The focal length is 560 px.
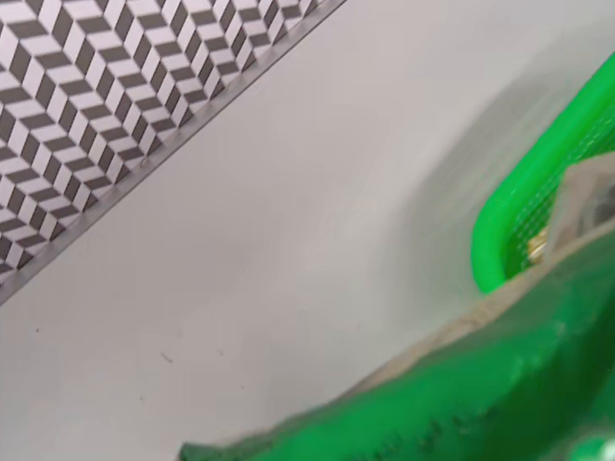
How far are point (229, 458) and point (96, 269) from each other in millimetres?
551

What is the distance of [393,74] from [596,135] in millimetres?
203

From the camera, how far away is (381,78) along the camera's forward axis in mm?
608

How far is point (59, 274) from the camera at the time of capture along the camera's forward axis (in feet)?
1.972

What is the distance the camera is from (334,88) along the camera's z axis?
616 mm

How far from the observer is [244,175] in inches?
23.64

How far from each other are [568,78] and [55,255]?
54.0cm

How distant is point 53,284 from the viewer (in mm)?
600

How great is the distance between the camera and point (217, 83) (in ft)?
2.176

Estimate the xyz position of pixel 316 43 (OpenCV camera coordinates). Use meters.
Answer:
(0.009, -0.201, 0.647)

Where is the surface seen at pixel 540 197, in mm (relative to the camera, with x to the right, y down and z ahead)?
(155, -27, 451)

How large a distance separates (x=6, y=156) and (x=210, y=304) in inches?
10.05

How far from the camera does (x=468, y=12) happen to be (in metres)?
0.617

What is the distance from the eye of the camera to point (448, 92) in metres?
0.584

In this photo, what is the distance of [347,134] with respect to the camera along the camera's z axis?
0.593 metres

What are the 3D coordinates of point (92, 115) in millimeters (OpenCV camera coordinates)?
(-232, -115, 571)

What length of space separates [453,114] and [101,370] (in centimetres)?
41.2
